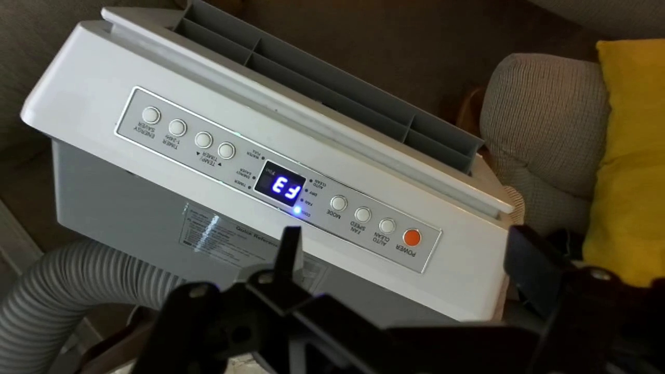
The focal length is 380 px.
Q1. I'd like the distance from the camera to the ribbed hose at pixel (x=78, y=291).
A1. around 64.4 cm

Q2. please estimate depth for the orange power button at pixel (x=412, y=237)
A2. around 36.1 cm

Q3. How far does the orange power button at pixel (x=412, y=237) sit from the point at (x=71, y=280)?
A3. around 59.5 cm

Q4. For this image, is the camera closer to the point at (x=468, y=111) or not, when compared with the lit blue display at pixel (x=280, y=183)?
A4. no

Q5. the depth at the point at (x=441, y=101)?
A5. around 110.5 cm

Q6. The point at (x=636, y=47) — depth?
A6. around 62.2 cm

